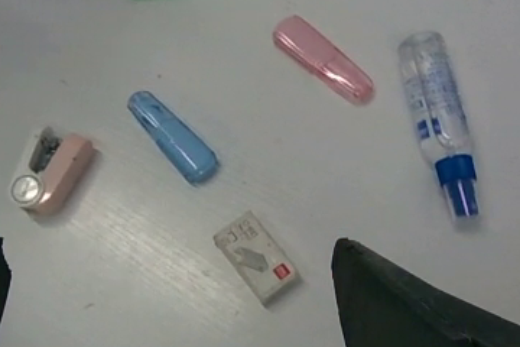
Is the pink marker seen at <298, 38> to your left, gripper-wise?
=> No.
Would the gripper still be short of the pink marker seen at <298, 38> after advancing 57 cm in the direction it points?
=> No.
